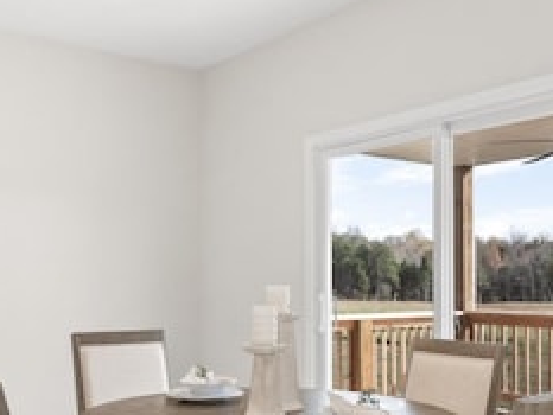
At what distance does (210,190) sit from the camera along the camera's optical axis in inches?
199

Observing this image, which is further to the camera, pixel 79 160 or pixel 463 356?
pixel 79 160

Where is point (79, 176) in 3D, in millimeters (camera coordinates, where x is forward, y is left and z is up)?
(4583, 1255, 177)

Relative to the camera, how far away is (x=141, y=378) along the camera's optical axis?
116 inches

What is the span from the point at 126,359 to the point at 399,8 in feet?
7.11

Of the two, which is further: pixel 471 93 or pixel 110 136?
pixel 110 136

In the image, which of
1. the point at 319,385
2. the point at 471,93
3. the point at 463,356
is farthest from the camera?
the point at 319,385

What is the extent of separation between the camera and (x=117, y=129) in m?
4.78

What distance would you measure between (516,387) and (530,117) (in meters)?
1.20

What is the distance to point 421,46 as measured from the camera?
3588 mm

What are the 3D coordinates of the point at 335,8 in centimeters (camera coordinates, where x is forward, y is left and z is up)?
(406, -31, 105)

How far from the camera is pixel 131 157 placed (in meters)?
4.83

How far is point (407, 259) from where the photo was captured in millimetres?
3771

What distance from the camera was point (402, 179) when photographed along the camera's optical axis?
383 cm

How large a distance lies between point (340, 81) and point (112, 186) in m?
1.67

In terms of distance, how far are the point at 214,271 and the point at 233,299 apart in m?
0.30

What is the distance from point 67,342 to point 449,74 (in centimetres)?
271

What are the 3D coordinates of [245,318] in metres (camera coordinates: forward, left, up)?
(4.55, 0.20, -0.73)

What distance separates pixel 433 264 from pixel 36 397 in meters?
2.49

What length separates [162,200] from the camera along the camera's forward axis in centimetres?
495

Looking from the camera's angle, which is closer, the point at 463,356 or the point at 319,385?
the point at 463,356

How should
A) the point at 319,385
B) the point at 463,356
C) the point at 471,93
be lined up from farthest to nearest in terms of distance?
the point at 319,385 → the point at 471,93 → the point at 463,356

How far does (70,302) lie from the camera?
4.44m
